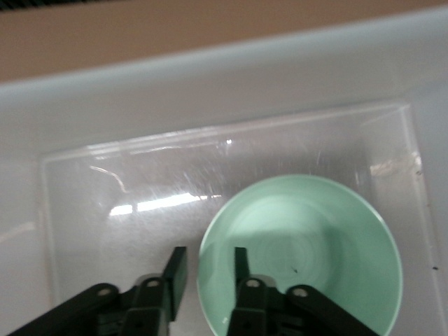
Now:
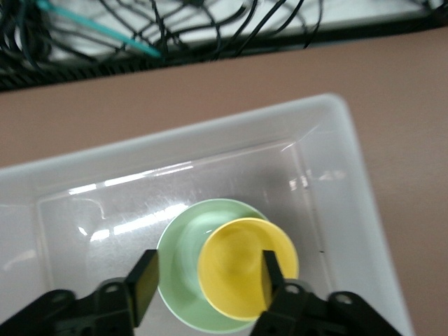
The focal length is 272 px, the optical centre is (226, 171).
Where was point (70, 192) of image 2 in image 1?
[85, 151]
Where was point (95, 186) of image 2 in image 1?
[118, 145]
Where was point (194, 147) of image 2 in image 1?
[270, 92]
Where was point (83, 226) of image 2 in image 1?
[99, 198]
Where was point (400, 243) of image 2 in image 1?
out of view
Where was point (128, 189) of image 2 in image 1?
[162, 153]
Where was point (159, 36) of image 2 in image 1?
out of view
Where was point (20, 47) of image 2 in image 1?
out of view
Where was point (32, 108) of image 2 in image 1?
[43, 33]
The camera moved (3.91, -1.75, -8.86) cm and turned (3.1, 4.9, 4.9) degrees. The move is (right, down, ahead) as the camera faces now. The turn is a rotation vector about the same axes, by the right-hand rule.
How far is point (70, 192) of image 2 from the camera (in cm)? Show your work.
Match in image 1: (85, 151)
Lens distortion: small
Corrected for the turn = (85, 151) rotated by (-3.1, -4.9, -4.9) degrees = (54, 179)
Parallax in x = 54 - 70 = -16 px
Pixels from centre = 54 - 226 = -172 px
Depth = (focal length · move right - pixels from centre · move ahead) / parallax = (272 · 3.91 - (-172) · (-8.86)) / (-16) = (1063.52 - 1523.92) / (-16) = -460.4 / (-16) = 28.8 cm
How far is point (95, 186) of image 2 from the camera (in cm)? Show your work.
Match in image 1: (118, 145)
Lens distortion: small
Corrected for the turn = (118, 145) rotated by (-3.1, -4.9, -4.9) degrees = (89, 170)
Parallax in y = 170 - 186 = -16 px
Pixels from centre = 170 - 171 = -1 px
Depth = (focal length · move down - pixels from centre · move ahead) / parallax = (272 · (-1.75) - (-1) · (-8.86)) / (-16) = (-476 - 8.86) / (-16) = -484.86 / (-16) = 30.3 cm
